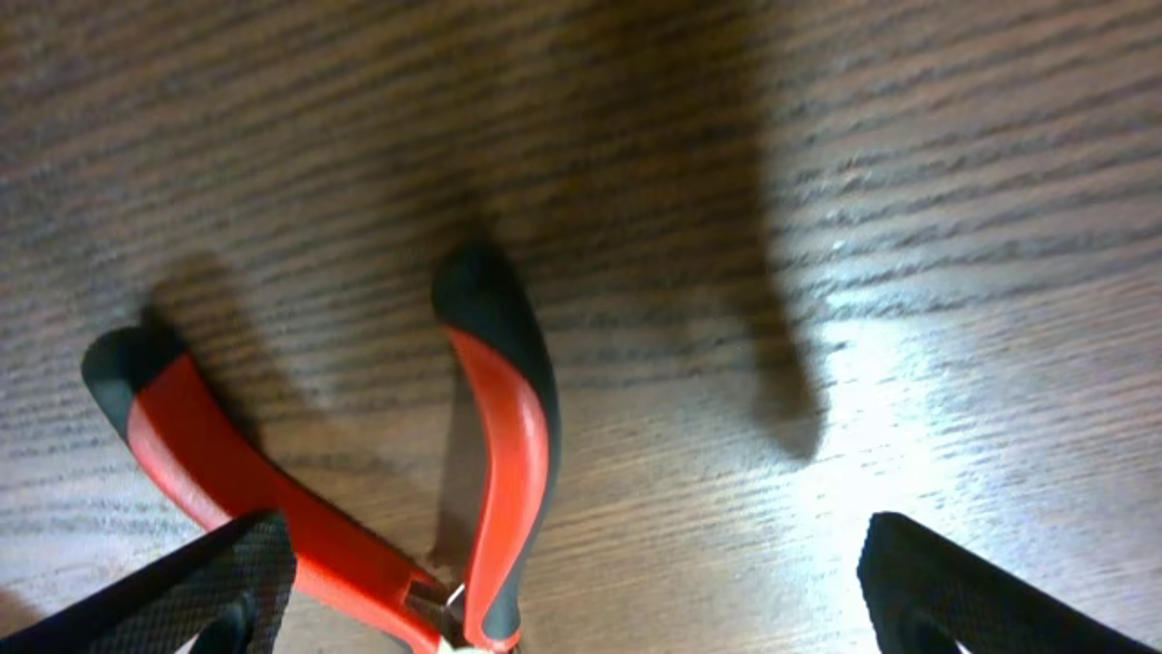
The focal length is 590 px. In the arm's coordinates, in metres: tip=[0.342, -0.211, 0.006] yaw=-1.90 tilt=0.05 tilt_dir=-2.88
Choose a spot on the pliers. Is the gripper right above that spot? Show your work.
Pliers: at (211, 473)
Spot straight below the gripper: (572, 474)
Gap right in the image ≈ -0.060 m
Gap up in the image ≈ 0.008 m
Image right, in the arm's axes = (cos(yaw), sin(yaw)) = (cos(-1.90), sin(-1.90)) = (-0.323, -0.946)
Image up, in the arm's axes = (-sin(yaw), cos(yaw)) = (0.946, -0.323)
Move = gap right × image right + gap up × image up = -0.060 × (-0.323, -0.946) + 0.008 × (0.946, -0.323) = (0.027, 0.054) m
New position = tip + move = (0.342, -0.211) + (0.027, 0.054) = (0.369, -0.157) m
Length of the move = √(0.027² + 0.054²) = 0.060 m
Lined up (within 0.02 m)? 0.060 ≥ 0.02, so no
